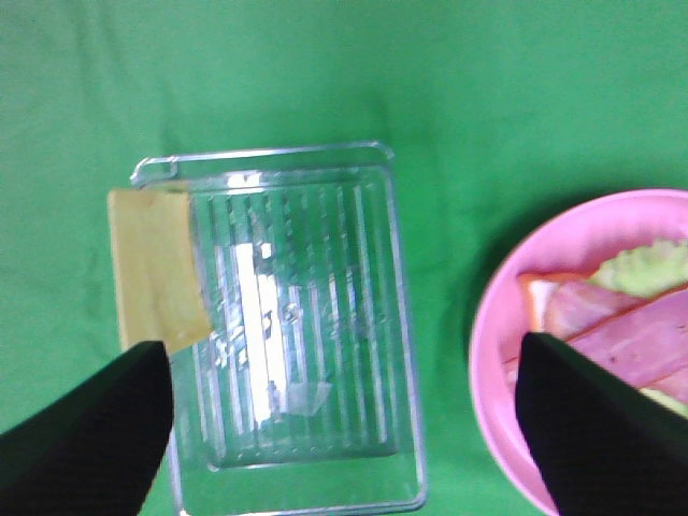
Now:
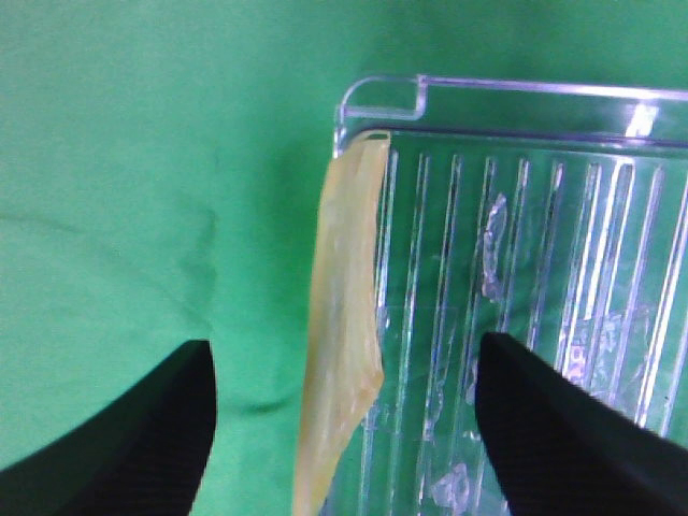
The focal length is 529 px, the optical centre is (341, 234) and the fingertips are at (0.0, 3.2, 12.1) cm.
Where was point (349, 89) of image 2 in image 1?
[137, 166]
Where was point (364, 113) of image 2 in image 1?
[145, 177]
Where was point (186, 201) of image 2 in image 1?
[77, 245]
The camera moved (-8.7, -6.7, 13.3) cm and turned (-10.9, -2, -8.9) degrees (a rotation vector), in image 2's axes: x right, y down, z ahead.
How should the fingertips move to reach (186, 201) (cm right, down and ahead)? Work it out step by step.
In image 1: (77, 245)
Lens distortion: small
Without the rotation = (77, 245) rotated by (10.9, 2, 8.9) degrees = (104, 104)
Disparity in y = 104 − 201 = -97 px
Pixels from centre = 104 − 234 = -130 px
Depth = (focal length × move down − pixels from centre × move ahead) / disparity = (529 × (-6.7) − (-130) × 13.3) / (-97) = (-3544.3 − (-1729)) / (-97) = -1815.3 / (-97) = 18.7 cm
Right of the camera = (x − centre x) × depth / focal length = (186 − 341) × 18.7 / 529 = -5.5 cm
Down from the camera = (y − centre y) × depth / focal length = (201 − 234) × 18.7 / 529 = -1.2 cm
From the fingertips = (right, down, depth) − fingertips = (-5.5, -1.2, 18.7) − (0.0, 3.2, 12.1) = (-5.5, -4.4, 6.6) cm
Between the fingers? no
